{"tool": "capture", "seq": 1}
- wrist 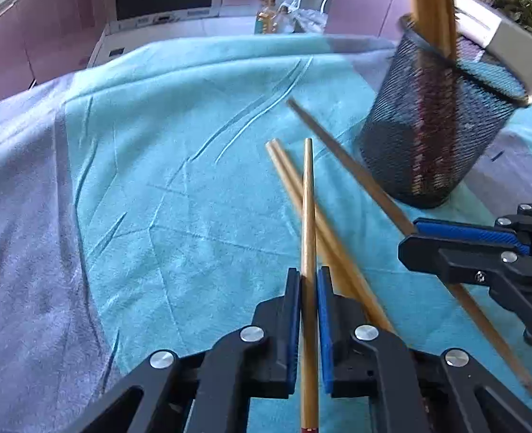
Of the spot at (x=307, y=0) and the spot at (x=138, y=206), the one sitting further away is the spot at (x=307, y=0).
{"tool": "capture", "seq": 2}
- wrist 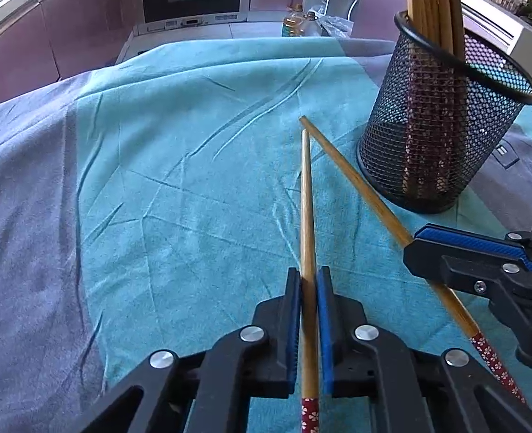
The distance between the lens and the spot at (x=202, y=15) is one hundred eighty-one centimetres.
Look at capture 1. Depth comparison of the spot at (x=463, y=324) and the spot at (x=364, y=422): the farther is the spot at (x=463, y=324).
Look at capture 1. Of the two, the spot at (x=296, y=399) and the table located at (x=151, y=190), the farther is the table located at (x=151, y=190).
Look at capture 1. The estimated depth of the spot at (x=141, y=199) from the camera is fifteen centimetres.
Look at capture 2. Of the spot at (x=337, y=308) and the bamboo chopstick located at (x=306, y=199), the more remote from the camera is the bamboo chopstick located at (x=306, y=199).
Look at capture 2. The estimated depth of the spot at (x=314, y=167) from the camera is seventeen centimetres.
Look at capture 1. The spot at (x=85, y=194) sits fourteen centimetres from the camera.
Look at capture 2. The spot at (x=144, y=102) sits eighteen centimetres from the camera.
